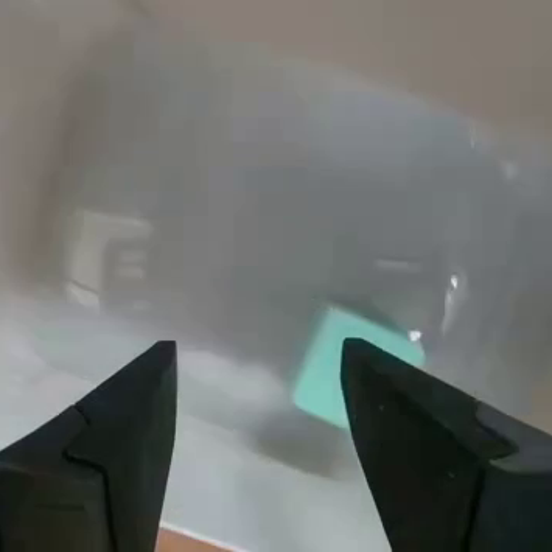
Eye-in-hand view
Operator: In this image, is the teal block less than 6cm from the tips of the fingers?
Robot: Yes.
